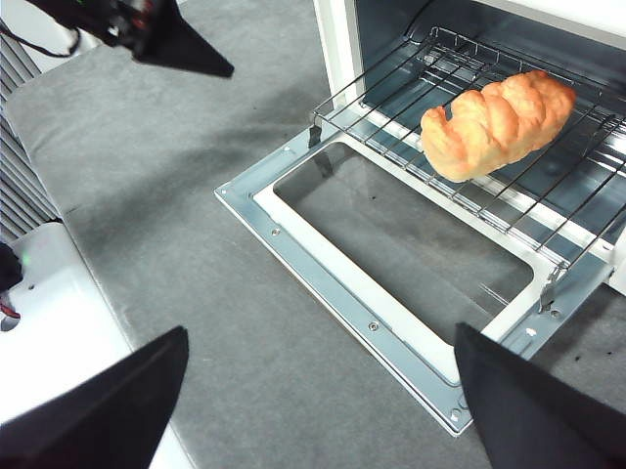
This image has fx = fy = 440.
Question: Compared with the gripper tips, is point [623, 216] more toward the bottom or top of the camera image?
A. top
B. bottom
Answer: A.

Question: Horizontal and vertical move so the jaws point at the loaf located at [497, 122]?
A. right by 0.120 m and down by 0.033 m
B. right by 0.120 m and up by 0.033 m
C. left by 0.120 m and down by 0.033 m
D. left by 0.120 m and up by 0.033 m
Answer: B.

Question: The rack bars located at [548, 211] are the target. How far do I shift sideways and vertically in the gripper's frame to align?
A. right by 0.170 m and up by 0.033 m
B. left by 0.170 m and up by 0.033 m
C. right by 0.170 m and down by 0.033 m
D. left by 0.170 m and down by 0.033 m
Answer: C.

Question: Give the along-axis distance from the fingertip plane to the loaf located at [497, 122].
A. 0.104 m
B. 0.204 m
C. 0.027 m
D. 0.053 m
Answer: B.

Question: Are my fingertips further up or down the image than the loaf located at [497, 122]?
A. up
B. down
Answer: B.

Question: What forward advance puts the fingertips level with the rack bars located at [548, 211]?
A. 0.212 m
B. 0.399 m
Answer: A.

